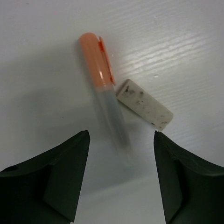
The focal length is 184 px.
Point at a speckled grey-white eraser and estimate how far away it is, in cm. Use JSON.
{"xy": [144, 104], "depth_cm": 16.3}
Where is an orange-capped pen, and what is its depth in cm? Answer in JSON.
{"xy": [103, 93], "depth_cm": 14.9}
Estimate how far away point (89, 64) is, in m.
0.144
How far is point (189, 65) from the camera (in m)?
0.169
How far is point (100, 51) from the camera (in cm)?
14.0
